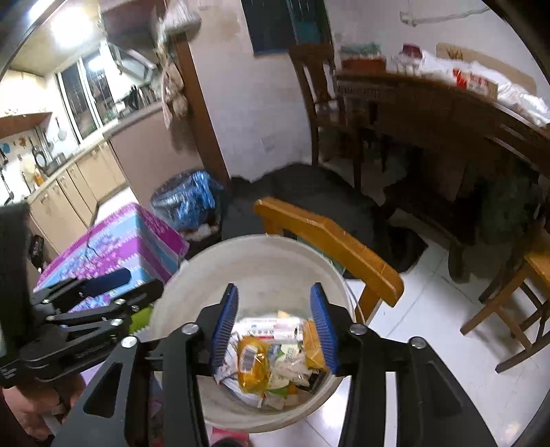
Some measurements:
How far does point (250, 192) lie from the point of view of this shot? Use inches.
43.1
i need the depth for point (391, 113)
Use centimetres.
47.8
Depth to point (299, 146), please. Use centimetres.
136.4
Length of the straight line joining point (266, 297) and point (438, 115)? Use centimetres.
49.6
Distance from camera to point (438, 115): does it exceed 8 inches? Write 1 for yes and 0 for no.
1
